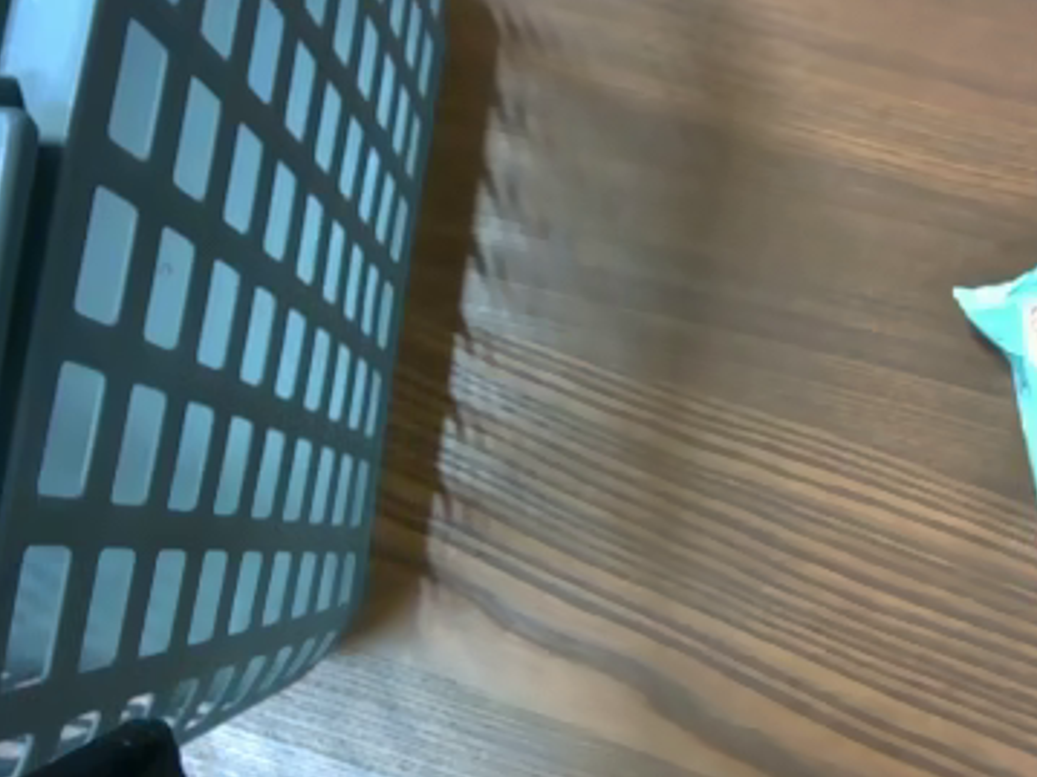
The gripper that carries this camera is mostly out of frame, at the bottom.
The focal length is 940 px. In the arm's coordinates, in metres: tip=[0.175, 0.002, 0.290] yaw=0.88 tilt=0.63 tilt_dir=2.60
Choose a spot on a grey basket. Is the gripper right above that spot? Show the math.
Grey basket: pixel (111, 576)
Spot straight below the gripper: (717, 636)
Gap right in the picture ≈ -0.126 m
Gap up in the picture ≈ 0.020 m
Picture right, in the arm's axes = (cos(yaw), sin(yaw)) = (cos(0.88), sin(0.88)) = (0.637, 0.771)
Picture up, in the arm's axes = (-sin(yaw), cos(yaw)) = (-0.771, 0.637)
Move = gap right × picture right + gap up × picture up = -0.126 × (0.637, 0.771) + 0.020 × (-0.771, 0.637) = (-0.096, -0.084) m
Target = tip + move = (0.175, 0.002) + (-0.096, -0.084) = (0.079, -0.082) m
Distance to move = √((-0.096)² + (-0.084)²) = 0.128 m
Lined up (within 0.02 m)? 0.128 ≥ 0.02, so no
